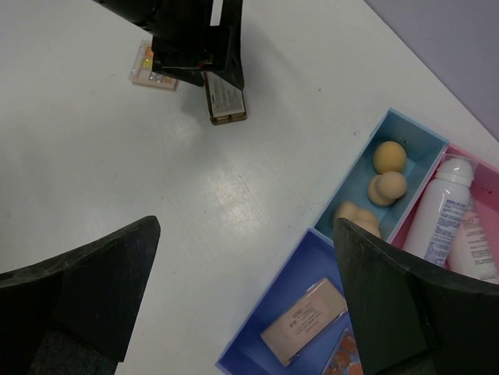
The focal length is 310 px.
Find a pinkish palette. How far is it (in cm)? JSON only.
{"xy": [306, 320], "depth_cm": 35.6}
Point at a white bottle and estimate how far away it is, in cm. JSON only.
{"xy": [444, 212], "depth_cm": 31.5}
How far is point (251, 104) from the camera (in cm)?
44.2
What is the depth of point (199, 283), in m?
0.39
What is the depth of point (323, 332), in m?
0.36
